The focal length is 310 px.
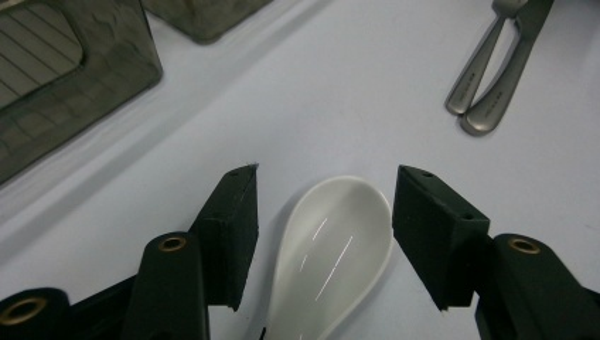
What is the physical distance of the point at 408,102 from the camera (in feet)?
0.615

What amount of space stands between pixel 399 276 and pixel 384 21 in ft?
0.598

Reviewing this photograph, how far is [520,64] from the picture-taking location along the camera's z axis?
0.701ft

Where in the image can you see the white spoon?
(333, 255)

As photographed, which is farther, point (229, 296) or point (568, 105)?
point (568, 105)

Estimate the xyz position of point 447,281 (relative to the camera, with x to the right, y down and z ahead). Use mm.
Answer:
(34, 26, 71)

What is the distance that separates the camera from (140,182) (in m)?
0.143

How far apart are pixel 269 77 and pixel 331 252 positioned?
4.36 inches

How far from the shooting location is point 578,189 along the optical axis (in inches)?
6.69

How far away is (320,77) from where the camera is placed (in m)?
0.190

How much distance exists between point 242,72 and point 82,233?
116mm

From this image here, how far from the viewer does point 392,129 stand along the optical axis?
17.5 centimetres

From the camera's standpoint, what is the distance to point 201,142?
157 millimetres

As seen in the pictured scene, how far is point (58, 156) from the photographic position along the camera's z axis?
0.471 feet

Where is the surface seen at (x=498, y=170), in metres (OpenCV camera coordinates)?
(0.111, 0.000, 0.170)

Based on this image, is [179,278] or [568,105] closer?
[179,278]

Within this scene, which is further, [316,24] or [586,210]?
[316,24]

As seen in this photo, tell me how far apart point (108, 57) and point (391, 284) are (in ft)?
0.531
